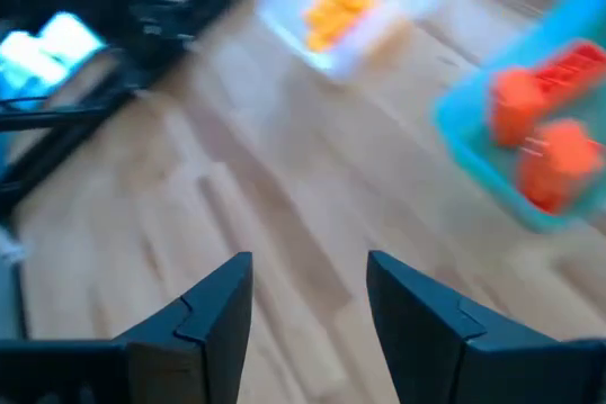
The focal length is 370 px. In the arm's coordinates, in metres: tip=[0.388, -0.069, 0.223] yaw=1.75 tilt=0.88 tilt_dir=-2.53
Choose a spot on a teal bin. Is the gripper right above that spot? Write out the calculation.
Teal bin: pixel (596, 20)
Going straight down, the gripper lands at: (421, 327)
Gap right in the picture ≈ 0.173 m
Gap up in the picture ≈ 0.232 m
Picture right, in the arm's axes = (cos(yaw), sin(yaw)) = (cos(1.75), sin(1.75)) = (-0.178, 0.984)
Picture up, in the arm's axes = (-sin(yaw), cos(yaw)) = (-0.984, -0.178)
Move = gap right * picture right + gap up * picture up = 0.173 * (-0.178, 0.984) + 0.232 * (-0.984, -0.178) = (-0.259, 0.129) m
Goal = tip + move = (0.388, -0.069) + (-0.259, 0.129) = (0.129, 0.060) m
Distance to move = sqrt((-0.259)^2 + 0.129^2) = 0.289 m
Lined up (within 0.02 m)? 0.289 >= 0.02, so no
